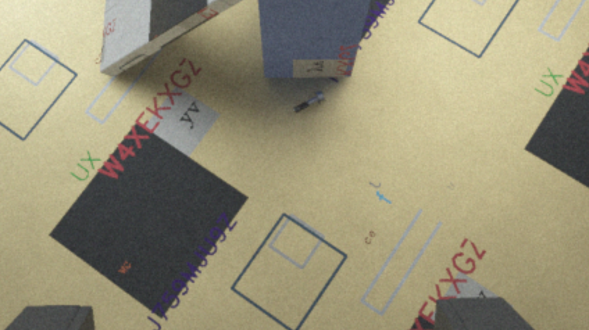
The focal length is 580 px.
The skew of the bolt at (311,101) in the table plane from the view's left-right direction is 28 degrees.
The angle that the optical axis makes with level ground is 74 degrees.
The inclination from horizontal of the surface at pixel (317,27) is 90 degrees.
